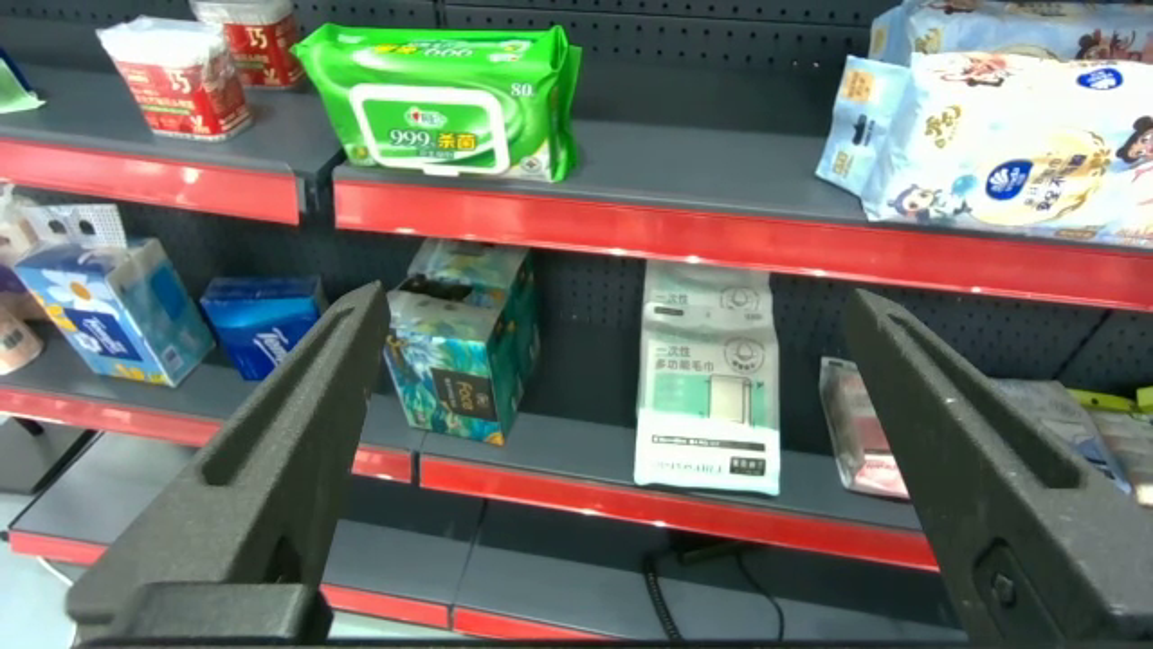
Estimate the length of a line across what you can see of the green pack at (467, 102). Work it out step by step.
Real size ≈ 18.3 cm
Opposite edges: (322, 100), (569, 104)
Apparent size = √((569 − 322)² + (104 − 100)²) = 247 px
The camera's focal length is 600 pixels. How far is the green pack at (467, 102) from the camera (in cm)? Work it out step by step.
Distance = focal length × real size ÷ apparent size = 600 × 18.3 ÷ 247 = 44.5 cm
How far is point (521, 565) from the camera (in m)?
0.98
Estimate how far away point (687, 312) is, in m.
0.77
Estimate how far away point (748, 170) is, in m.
0.49
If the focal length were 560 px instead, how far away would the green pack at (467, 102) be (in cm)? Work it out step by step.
Distance = focal length × real size ÷ apparent size = 560 × 18.3 ÷ 247 = 41.5 cm
